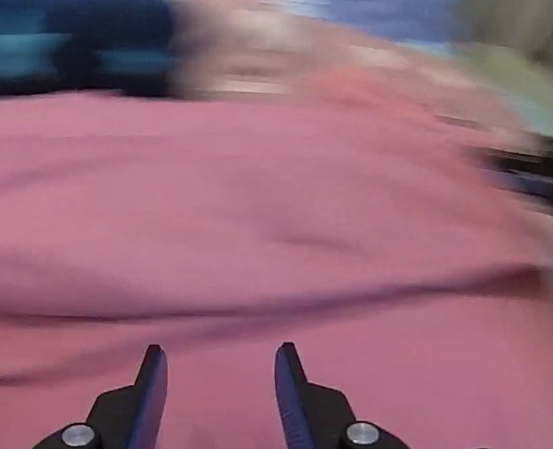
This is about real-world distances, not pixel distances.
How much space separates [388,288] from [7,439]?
18.9cm

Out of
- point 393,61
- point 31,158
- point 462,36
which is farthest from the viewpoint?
point 462,36

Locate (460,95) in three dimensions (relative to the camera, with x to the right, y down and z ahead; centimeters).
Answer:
(34.9, -24.3, 70.3)

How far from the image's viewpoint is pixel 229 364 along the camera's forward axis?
0.506 ft

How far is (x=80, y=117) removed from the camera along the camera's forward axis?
236 mm

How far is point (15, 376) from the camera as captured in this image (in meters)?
0.116

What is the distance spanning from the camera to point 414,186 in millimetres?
295

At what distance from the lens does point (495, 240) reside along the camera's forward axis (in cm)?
28.1

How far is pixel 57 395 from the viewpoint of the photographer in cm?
11.9

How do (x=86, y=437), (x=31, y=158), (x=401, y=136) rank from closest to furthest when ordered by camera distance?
(x=86, y=437) → (x=31, y=158) → (x=401, y=136)

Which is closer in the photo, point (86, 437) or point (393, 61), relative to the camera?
point (86, 437)

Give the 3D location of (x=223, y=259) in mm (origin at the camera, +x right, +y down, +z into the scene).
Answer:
(-24, 16, 191)

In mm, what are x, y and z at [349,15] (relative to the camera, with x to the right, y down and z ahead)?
(194, -517, 936)

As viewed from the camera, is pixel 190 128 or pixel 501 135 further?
pixel 501 135

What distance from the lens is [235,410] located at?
0.141 m

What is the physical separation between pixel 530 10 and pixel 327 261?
4.901 feet

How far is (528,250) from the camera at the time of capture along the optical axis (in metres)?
0.286

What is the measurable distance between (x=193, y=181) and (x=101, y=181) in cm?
5.0

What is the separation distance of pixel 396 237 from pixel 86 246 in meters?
0.175

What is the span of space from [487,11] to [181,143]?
1569mm

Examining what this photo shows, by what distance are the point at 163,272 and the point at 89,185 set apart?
65mm

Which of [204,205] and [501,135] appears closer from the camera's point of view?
[204,205]

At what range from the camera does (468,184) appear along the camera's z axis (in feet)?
1.053
